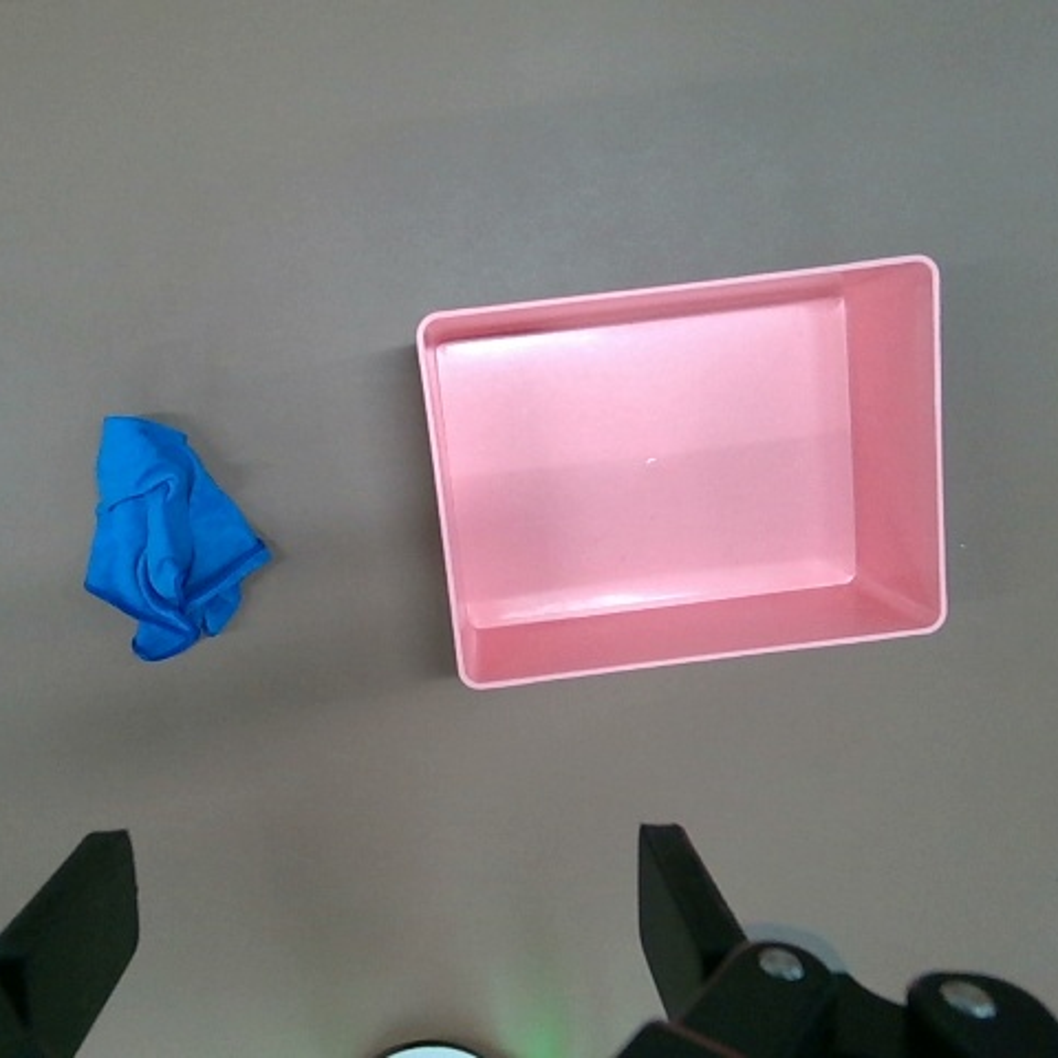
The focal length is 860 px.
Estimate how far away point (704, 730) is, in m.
0.656
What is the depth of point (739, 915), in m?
0.684
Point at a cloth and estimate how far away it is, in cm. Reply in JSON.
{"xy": [177, 549], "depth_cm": 58.2}
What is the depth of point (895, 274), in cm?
54.8
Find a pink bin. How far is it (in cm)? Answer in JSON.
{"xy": [691, 472], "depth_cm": 62.7}
